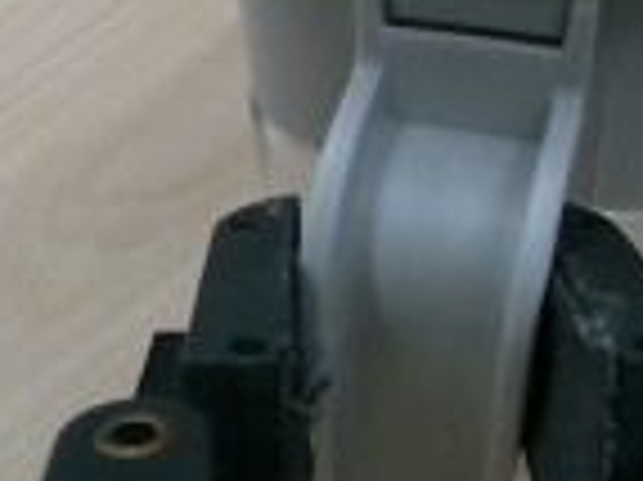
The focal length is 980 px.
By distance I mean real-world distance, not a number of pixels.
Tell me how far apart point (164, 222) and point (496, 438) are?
0.444 ft

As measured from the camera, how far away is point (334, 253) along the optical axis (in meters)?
0.082

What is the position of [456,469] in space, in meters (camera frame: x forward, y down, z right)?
(0.090, 0.021, 0.012)

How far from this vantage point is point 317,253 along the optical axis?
0.082m

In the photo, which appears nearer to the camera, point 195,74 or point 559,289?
point 559,289

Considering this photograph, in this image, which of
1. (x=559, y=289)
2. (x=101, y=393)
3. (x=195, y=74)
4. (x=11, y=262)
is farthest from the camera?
(x=195, y=74)

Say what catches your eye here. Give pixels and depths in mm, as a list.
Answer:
- handle [433,343]: 84 mm

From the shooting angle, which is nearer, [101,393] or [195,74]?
[101,393]

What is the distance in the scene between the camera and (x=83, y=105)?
239 millimetres

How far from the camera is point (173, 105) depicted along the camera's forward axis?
23.6cm

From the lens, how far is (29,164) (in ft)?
0.743

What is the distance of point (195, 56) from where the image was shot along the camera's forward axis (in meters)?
0.249

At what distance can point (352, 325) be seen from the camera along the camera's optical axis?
0.086m

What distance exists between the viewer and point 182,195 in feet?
0.708

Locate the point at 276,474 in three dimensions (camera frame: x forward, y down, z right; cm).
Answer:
(7.7, 1.8, -0.4)

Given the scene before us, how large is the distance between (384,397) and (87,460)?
0.030 metres
